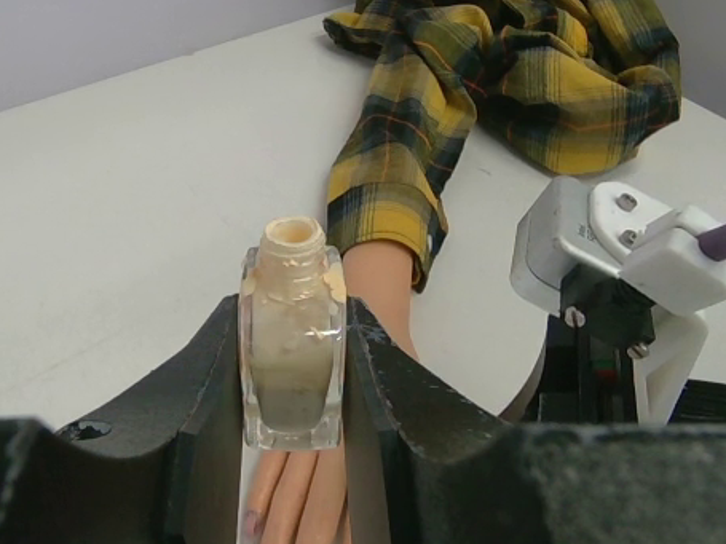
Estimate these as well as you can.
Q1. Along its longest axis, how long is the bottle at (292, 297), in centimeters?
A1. 4.8 cm.

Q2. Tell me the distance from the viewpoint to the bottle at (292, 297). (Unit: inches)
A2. 4.6 in.

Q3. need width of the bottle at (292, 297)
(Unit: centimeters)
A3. 1.9 cm.

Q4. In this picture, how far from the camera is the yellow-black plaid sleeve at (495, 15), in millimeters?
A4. 572 mm.

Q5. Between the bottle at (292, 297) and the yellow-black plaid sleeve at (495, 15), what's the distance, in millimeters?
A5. 534 mm.

